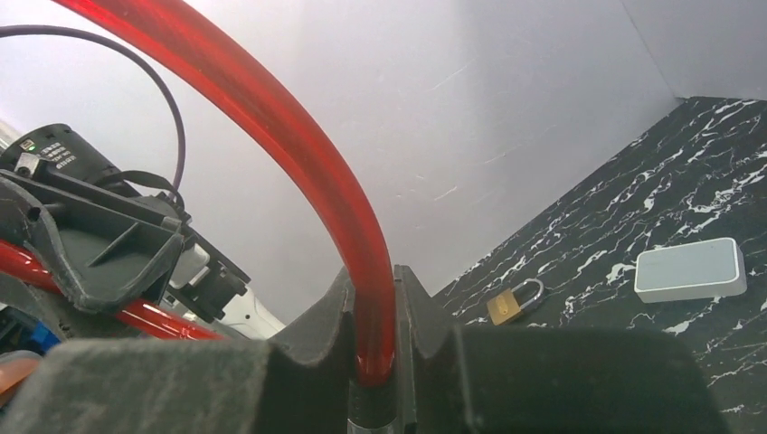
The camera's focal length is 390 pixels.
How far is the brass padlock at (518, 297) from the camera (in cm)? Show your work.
Physical size ≈ 10.2 cm
Opposite edges: (490, 317), (542, 282)
Size in pixels = √((542 - 490)² + (317 - 282)²) = 63 px
Depth = focal length · physical size / size in pixels = 390 · 10.2 / 63 = 63.1 cm
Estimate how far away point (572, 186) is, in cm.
79.1
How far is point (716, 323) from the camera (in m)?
0.417
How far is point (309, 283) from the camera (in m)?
0.892
